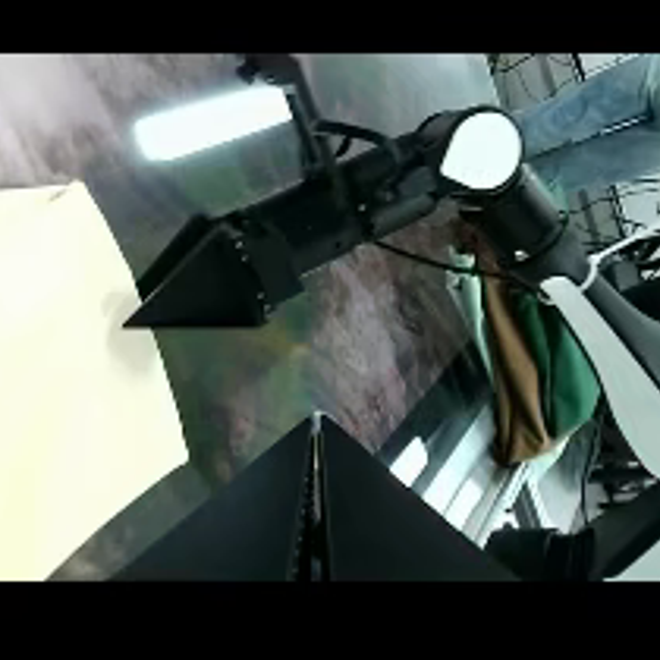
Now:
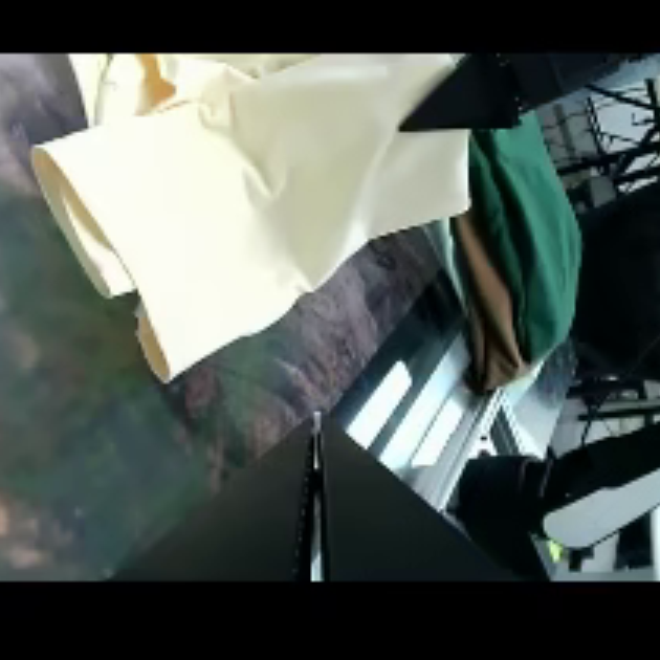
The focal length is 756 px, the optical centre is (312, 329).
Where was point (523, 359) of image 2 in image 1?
[548, 434]
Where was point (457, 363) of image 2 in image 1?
[483, 434]
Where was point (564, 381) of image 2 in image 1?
[586, 464]
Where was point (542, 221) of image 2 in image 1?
hidden
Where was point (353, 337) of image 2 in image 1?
[384, 396]
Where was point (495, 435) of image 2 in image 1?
[518, 510]
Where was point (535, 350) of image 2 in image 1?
[561, 425]
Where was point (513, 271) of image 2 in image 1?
[541, 346]
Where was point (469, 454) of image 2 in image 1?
[494, 524]
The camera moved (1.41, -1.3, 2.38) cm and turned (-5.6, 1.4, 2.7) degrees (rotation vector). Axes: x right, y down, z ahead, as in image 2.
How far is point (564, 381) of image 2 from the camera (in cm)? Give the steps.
Same point in image 1: (586, 464)
Lens distortion: small
Without the rotation = (586, 464) rotated by (5.6, -1.4, -2.7) degrees = (566, 376)
Shift in y = 376 - 381 = -5 px, too small to triangulate
Depth ≈ 123.4 cm
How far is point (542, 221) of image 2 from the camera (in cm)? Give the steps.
Same point in image 1: hidden, so can't triangulate
Depth ≈ 90.4 cm
